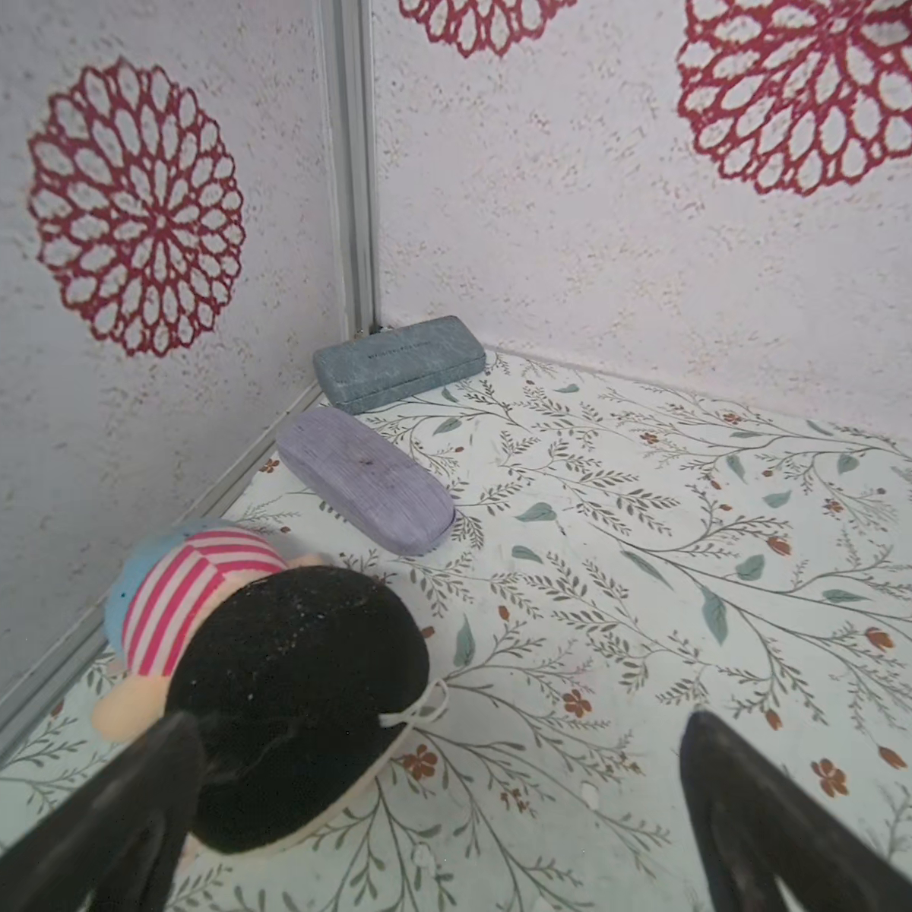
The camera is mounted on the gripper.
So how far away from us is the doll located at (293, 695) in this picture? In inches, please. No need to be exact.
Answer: 7 in
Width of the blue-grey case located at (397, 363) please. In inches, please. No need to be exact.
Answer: 3 in
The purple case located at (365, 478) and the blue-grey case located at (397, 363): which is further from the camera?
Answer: the blue-grey case
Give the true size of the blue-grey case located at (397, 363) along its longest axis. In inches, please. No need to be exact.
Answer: 6 in
